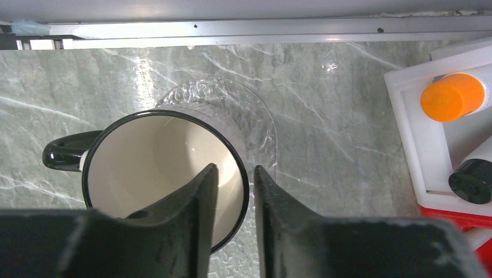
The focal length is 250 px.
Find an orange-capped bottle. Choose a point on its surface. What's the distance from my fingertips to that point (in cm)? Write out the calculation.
Where the fingertips would meet: at (235, 170), depth ~ 14.9 cm
Orange-capped bottle: at (452, 96), depth ~ 15.6 cm
Forward = object depth - fingertip depth = 15.6 - 14.9 = 0.7 cm
Right of the fingertips ~ 13.7 cm
Down from the fingertips ~ -4.5 cm
Straight-line distance = sqrt(forward**2 + right**2 + down**2) = sqrt(0.7**2 + 13.7**2 + (-4.5)**2) = 14.4 cm
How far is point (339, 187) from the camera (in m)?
0.24
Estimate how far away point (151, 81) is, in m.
0.22
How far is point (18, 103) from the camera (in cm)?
22.2
